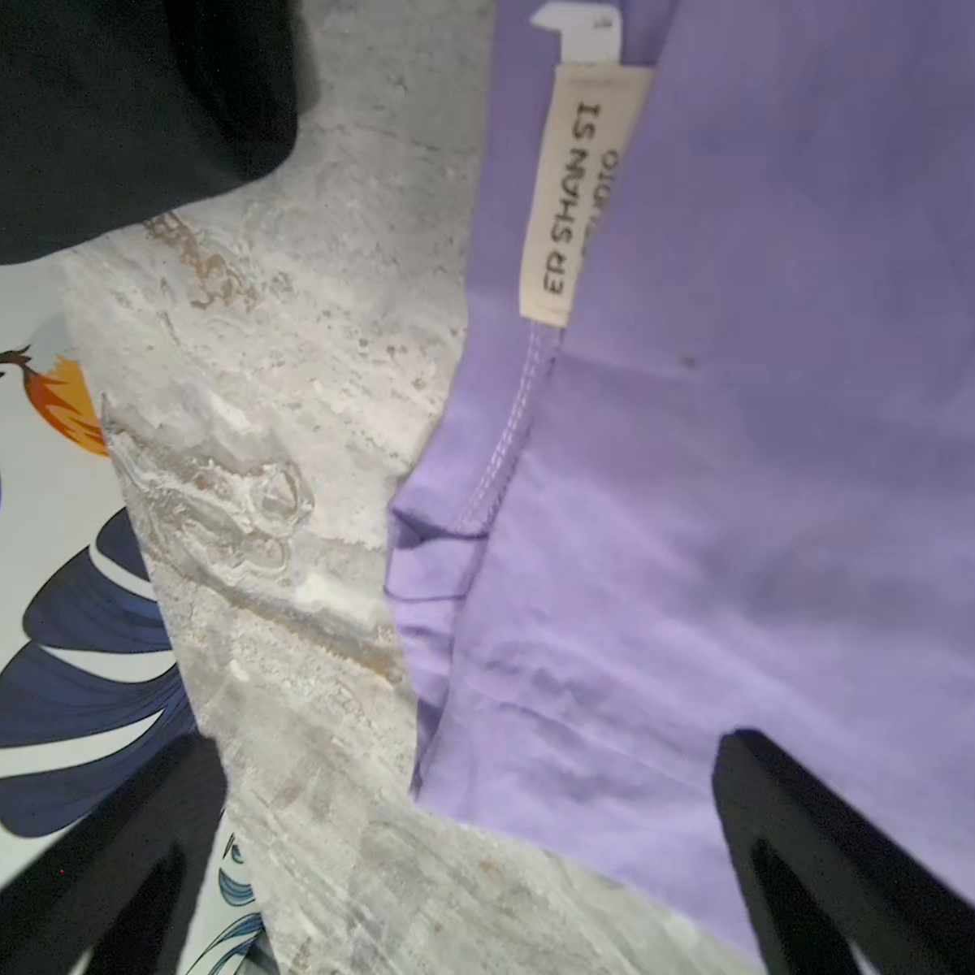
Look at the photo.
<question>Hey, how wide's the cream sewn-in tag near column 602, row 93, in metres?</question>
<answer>0.014 metres</answer>
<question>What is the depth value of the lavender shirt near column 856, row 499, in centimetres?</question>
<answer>9.6 centimetres</answer>
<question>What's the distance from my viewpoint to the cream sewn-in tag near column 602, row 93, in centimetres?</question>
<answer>9.2 centimetres</answer>
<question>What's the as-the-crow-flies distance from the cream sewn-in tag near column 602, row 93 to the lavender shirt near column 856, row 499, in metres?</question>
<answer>0.079 metres</answer>
